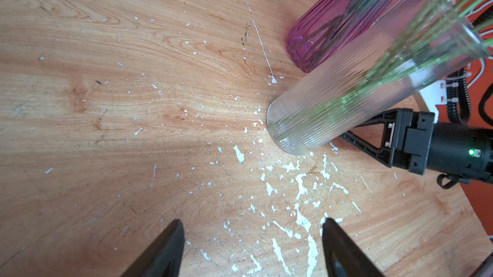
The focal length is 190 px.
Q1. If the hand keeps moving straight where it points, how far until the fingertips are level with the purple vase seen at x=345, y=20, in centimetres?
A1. That'd be 26.0 cm.

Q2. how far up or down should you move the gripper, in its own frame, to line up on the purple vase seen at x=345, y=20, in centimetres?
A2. A correction of 7.9 cm up.

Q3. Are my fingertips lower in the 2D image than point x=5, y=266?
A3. No.

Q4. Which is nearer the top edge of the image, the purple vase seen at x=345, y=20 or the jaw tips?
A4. The purple vase seen at x=345, y=20 is closer to the top edge than the jaw tips.

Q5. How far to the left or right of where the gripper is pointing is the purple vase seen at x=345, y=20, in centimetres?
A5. Something like 14.5 cm right.

